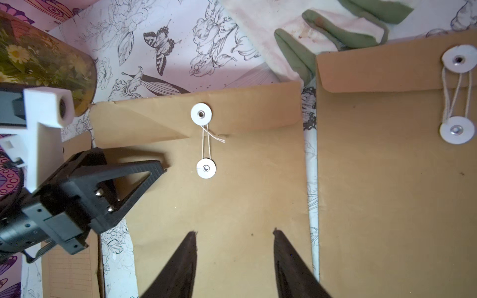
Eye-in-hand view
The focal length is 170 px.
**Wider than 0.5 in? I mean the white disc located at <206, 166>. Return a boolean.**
true

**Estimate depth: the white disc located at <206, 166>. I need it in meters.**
0.21 m

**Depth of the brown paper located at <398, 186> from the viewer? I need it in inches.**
7 in

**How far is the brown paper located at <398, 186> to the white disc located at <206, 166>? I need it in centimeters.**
21 cm

